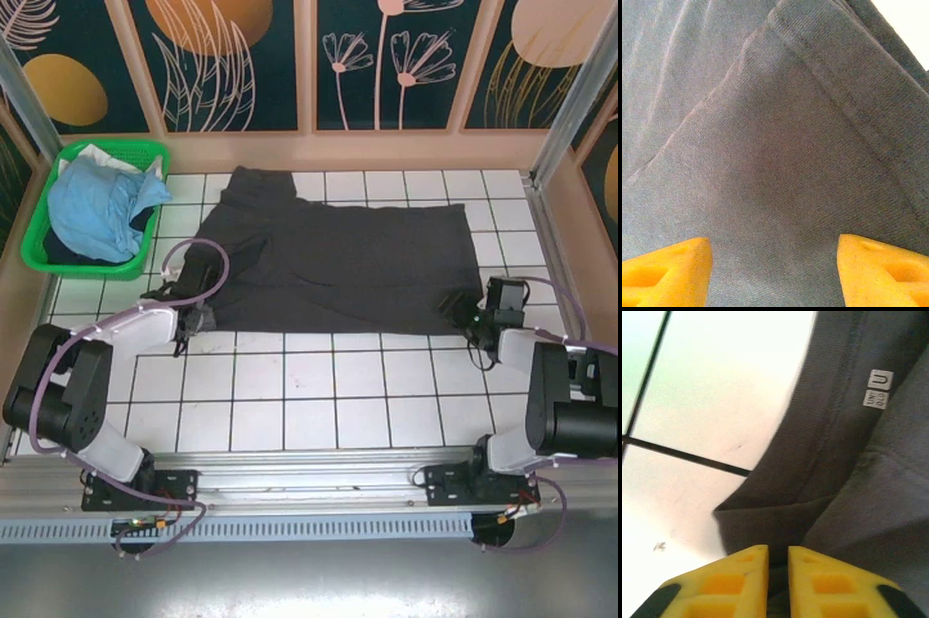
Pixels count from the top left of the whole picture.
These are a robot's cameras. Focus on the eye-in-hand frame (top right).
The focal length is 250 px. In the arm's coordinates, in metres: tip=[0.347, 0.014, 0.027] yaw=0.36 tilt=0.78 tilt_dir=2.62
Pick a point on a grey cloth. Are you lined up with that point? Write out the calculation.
Grey cloth: pixel (756, 128)
Going straight down, the gripper lands at: (796, 240)
Gap right in the image ≈ -0.018 m
Gap up in the image ≈ 0.051 m
Image right, in the arm's axes = (cos(yaw), sin(yaw)) = (cos(0.36), sin(0.36)) = (0.936, 0.352)
Image up, in the arm's axes = (-sin(yaw), cos(yaw)) = (-0.352, 0.936)
Move = gap right * image right + gap up * image up = -0.018 * (0.936, 0.352) + 0.051 * (-0.352, 0.936) = (-0.035, 0.041) m
Target = tip + move = (0.347, 0.014) + (-0.035, 0.041) = (0.312, 0.055) m
Distance to move = sqrt((-0.035)^2 + 0.041^2) = 0.054 m
Lined up (within 0.02 m)? 0.054 >= 0.02, so no
